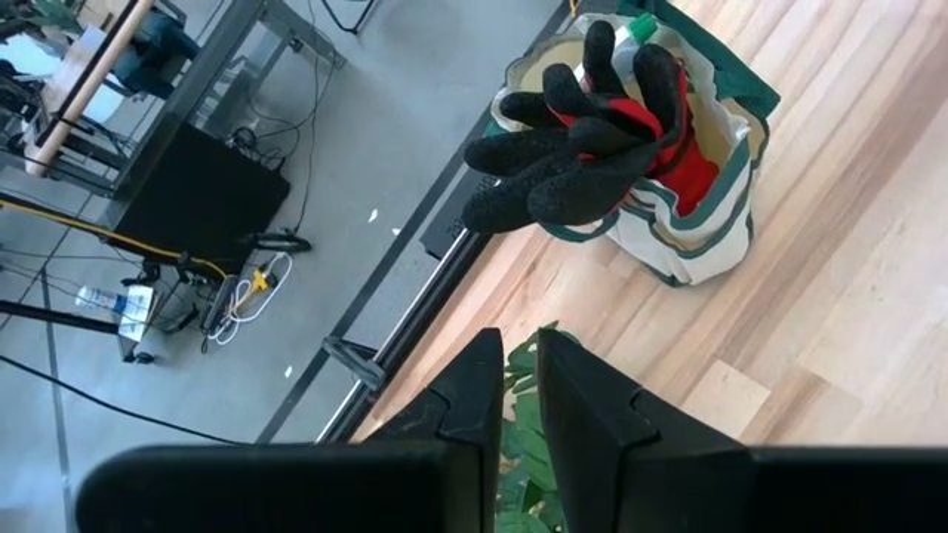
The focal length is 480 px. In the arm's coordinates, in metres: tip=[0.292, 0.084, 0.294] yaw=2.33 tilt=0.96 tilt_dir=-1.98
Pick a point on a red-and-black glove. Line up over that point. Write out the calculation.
Red-and-black glove: pixel (594, 133)
Going straight down, the gripper lands at: (704, 474)
Gap right in the image ≈ 0.002 m
Gap up in the image ≈ 0.159 m
Image right, in the arm's axes = (cos(yaw), sin(yaw)) = (cos(2.33), sin(2.33)) = (-0.688, 0.725)
Image up, in the arm's axes = (-sin(yaw), cos(yaw)) = (-0.725, -0.688)
Move = gap right × image right + gap up × image up = 0.002 × (-0.688, 0.725) + 0.159 × (-0.725, -0.688) = (-0.117, -0.108) m
Goal = tip + move = (0.292, 0.084) + (-0.117, -0.108) = (0.175, -0.024) m
Distance to move = √((-0.117)² + (-0.108)²) = 0.159 m
Already lined up (within 0.02 m)? 0.159 ≥ 0.02, so no
